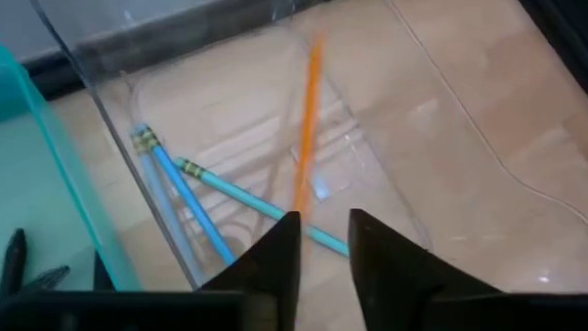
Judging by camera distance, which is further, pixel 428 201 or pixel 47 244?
pixel 428 201

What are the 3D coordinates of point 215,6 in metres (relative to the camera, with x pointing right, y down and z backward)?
(-0.058, -0.116, -0.242)

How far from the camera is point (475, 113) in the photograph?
0.977 feet

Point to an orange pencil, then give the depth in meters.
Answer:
(306, 130), 0.252 meters

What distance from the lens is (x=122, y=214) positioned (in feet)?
0.67

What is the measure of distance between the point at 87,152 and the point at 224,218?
0.10m

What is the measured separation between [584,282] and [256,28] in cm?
34.2

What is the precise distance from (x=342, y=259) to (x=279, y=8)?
0.24 m

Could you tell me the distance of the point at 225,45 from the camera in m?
0.25

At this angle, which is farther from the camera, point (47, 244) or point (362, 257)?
point (47, 244)

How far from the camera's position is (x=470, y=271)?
255 mm

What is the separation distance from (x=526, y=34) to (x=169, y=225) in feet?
1.25

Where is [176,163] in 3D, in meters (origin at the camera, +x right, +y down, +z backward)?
(-0.079, -0.001, -0.221)

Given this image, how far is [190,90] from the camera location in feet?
0.78

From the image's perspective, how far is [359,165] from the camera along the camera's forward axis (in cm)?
25.5

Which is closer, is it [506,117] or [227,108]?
[227,108]

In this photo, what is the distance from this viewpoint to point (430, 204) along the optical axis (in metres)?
0.26

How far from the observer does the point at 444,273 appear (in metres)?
0.07
